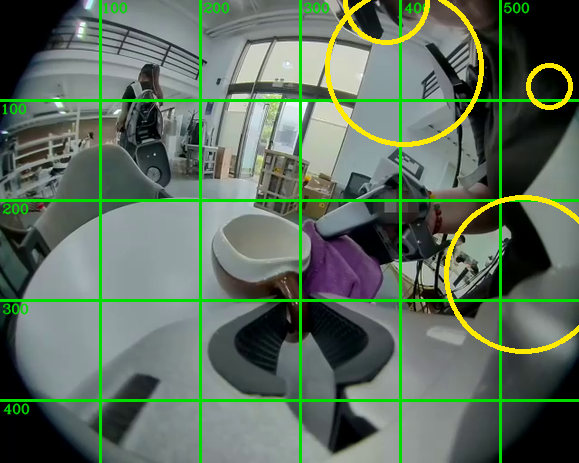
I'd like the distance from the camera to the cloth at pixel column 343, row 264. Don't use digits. thirteen centimetres
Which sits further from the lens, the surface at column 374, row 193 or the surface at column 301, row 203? the surface at column 301, row 203
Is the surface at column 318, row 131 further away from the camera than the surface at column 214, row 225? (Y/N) Y
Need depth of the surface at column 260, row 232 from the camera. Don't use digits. thirteen centimetres
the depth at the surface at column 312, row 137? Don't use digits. three hundred seventeen centimetres
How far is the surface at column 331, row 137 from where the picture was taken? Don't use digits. three hundred four centimetres
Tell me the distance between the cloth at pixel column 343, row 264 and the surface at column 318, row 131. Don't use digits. three hundred ninety centimetres
